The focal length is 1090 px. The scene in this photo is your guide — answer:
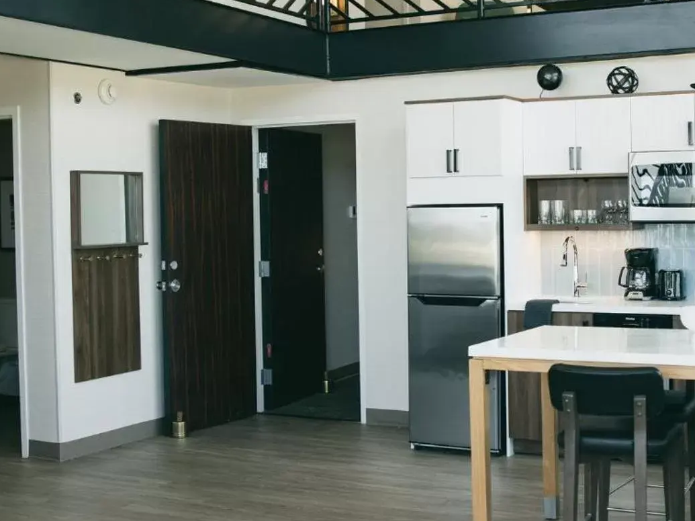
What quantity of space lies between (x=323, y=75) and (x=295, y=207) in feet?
5.80

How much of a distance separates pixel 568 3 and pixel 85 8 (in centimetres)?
453

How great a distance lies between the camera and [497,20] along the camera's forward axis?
21.4 ft

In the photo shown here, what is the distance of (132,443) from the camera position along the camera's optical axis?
738 centimetres

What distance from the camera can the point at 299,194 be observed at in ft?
28.6

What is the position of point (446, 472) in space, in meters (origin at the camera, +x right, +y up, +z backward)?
(0.58, -1.25, -6.45)

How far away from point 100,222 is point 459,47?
2.56m

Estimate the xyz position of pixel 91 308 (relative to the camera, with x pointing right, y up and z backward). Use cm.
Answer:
(-162, -30, -707)

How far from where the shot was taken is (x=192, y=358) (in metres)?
7.68

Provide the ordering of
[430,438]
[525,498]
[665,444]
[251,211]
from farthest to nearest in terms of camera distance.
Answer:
[251,211], [430,438], [525,498], [665,444]

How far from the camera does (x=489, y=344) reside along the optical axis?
4.95 meters

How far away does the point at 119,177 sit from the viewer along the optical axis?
7287 mm

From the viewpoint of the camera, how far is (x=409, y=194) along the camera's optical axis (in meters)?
7.11

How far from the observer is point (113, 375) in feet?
23.8

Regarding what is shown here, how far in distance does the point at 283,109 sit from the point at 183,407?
225 cm

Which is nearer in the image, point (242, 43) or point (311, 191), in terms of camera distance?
point (242, 43)

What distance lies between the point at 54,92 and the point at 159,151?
3.16 ft

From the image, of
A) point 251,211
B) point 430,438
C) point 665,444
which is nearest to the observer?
point 665,444

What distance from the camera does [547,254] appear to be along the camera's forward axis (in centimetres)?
728

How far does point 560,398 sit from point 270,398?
4294 millimetres

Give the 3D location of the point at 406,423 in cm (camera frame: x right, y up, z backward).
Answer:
(42, -114, -772)

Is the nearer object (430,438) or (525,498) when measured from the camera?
(525,498)
